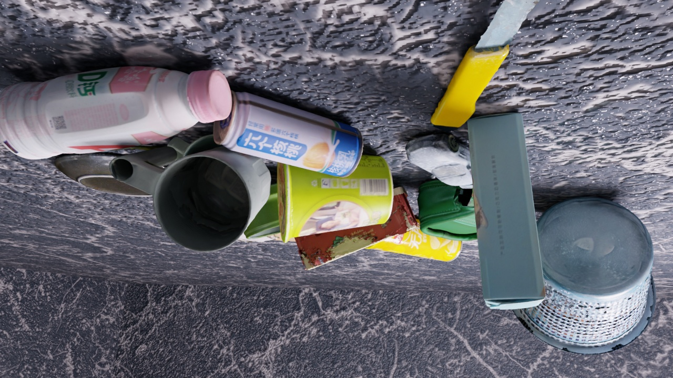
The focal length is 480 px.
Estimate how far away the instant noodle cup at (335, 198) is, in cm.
55.8
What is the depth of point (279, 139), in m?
0.427
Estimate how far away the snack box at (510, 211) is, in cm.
45.2
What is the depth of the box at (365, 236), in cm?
68.3
